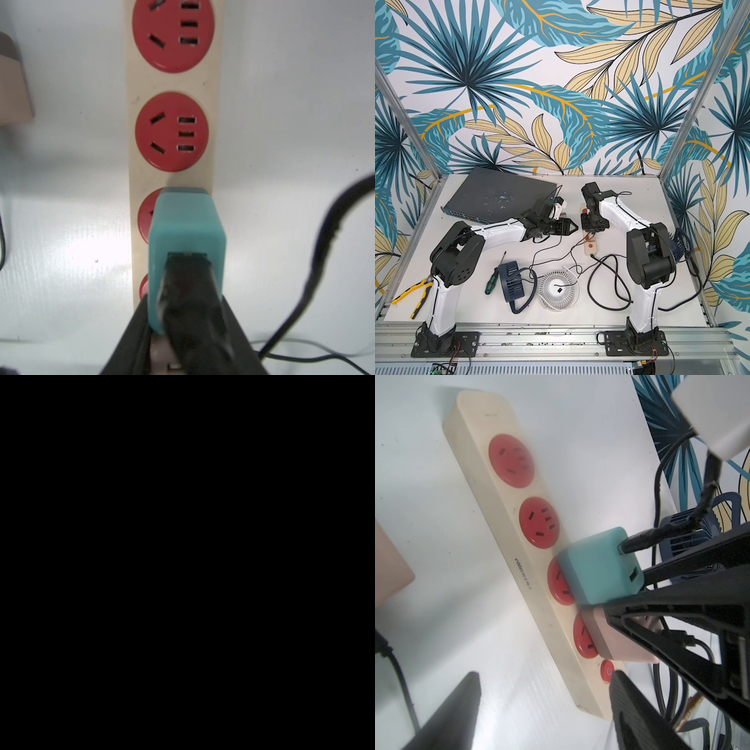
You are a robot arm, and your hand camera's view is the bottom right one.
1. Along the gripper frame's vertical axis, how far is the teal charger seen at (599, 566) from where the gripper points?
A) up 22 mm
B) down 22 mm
A
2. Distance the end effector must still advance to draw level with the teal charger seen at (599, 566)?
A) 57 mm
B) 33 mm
A
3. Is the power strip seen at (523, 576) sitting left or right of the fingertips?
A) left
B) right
A
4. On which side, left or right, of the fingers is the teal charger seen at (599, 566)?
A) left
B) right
B
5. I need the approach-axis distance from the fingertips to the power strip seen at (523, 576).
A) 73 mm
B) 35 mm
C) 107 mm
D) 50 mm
A
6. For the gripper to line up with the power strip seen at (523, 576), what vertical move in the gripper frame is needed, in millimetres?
Up 5 mm.
